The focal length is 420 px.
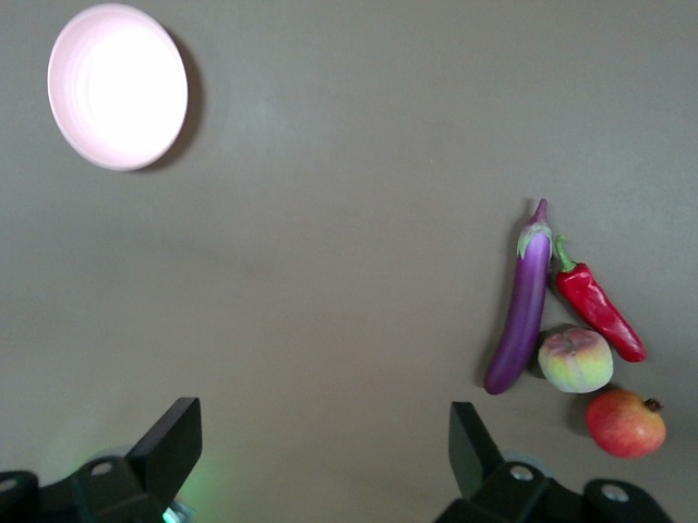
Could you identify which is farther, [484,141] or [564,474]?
[564,474]

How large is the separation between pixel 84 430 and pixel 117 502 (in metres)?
0.729

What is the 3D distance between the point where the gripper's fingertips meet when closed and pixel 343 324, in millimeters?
414

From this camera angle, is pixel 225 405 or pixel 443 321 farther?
pixel 225 405

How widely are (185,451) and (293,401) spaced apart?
49.1 centimetres

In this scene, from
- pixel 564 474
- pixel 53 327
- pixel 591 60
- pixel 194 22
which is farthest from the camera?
pixel 53 327

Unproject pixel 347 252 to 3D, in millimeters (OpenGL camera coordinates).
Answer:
(-7, 18, -559)

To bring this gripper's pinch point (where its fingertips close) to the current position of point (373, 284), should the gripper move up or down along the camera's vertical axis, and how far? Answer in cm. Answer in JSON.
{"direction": "up", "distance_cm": 3.7}

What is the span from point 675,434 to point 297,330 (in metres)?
0.511

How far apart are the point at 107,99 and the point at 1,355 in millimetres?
447

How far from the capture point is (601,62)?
0.476 metres

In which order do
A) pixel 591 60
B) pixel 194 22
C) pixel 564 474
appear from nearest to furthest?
pixel 591 60 → pixel 194 22 → pixel 564 474

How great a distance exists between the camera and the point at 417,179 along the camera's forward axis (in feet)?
1.736

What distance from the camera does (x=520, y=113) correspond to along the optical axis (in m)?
0.498

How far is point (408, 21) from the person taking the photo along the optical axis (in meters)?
0.497

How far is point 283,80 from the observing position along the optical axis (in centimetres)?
53.0

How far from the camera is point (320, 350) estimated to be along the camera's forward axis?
589mm

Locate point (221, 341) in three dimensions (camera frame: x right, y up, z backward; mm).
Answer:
(-188, -109, -609)

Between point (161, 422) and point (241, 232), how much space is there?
18.24 inches

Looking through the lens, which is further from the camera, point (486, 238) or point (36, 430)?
point (36, 430)

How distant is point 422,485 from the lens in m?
0.603

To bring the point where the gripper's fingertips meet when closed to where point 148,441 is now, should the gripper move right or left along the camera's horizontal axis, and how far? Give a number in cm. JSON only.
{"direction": "left", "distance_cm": 4.8}

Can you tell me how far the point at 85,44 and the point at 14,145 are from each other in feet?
0.619

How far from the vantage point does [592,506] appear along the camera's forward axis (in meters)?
0.092

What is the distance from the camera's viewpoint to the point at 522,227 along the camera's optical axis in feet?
1.715

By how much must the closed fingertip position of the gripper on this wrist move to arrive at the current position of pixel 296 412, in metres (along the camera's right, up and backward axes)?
(-0.071, -0.150, -0.447)

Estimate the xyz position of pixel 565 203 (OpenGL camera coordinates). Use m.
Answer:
(0.258, 0.077, -0.510)
